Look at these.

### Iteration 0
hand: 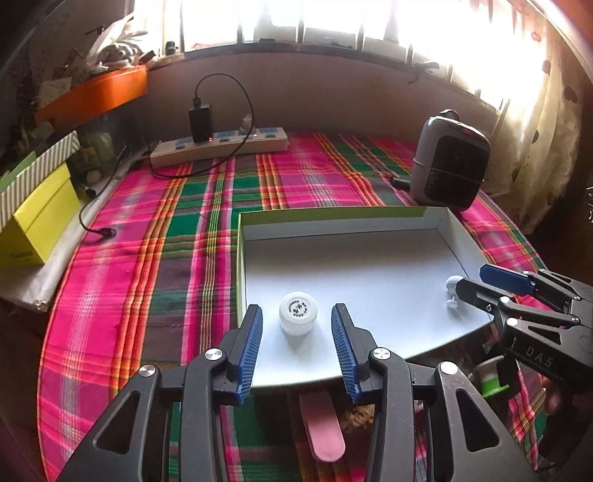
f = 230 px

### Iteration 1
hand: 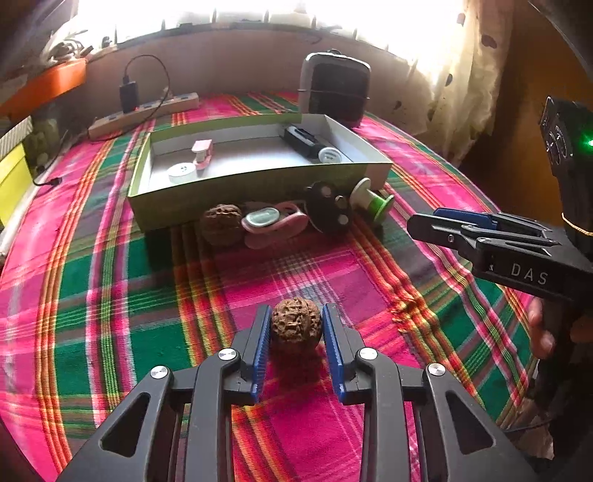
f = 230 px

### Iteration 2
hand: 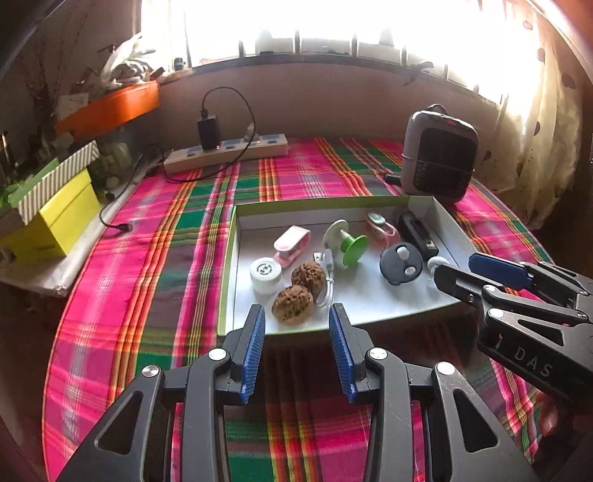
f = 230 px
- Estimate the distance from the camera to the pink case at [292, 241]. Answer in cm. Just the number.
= 20.6
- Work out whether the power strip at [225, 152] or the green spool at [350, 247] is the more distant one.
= power strip
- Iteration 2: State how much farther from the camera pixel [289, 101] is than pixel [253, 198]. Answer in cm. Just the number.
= 16.7
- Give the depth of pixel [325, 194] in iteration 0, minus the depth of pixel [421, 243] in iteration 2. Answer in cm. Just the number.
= 8.1
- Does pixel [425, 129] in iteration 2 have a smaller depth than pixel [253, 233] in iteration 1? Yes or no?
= No.
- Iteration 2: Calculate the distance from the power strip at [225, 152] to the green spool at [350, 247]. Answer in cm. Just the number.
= 32.8
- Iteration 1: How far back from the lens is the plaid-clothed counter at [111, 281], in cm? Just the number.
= 12.3
